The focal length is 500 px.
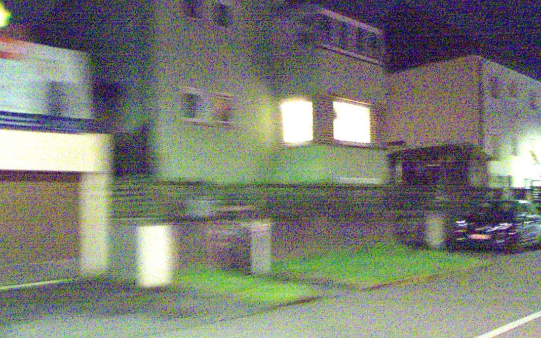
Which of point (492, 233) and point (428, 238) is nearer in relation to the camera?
point (492, 233)

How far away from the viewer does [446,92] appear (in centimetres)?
2433

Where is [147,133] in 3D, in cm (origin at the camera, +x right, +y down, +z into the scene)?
(-329, -93, 1320)

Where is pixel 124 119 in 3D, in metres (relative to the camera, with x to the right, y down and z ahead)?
(-4.19, -1.39, 14.07)

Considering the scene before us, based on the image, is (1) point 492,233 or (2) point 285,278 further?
(1) point 492,233

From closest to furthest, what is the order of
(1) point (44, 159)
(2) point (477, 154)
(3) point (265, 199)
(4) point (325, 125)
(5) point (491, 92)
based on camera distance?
(1) point (44, 159) < (3) point (265, 199) < (4) point (325, 125) < (2) point (477, 154) < (5) point (491, 92)

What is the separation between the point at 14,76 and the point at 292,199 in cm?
614

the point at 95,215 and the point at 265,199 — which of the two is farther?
the point at 265,199

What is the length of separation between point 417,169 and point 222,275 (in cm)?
1433

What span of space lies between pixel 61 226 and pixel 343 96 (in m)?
10.0

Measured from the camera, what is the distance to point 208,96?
14.4m

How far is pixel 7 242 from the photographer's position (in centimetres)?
855

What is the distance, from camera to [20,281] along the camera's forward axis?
8.66 meters

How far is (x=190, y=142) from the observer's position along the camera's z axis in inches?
545

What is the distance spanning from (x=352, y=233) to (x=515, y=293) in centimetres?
461

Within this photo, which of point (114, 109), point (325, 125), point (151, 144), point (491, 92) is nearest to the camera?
point (151, 144)

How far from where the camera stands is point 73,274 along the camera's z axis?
30.9 ft

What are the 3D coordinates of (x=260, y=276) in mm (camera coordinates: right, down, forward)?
(-178, 1744, 8427)

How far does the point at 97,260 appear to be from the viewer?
31.8ft

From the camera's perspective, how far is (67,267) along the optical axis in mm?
9357

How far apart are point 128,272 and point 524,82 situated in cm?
2453

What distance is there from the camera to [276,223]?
34.9 feet

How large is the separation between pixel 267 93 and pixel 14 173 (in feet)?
30.1
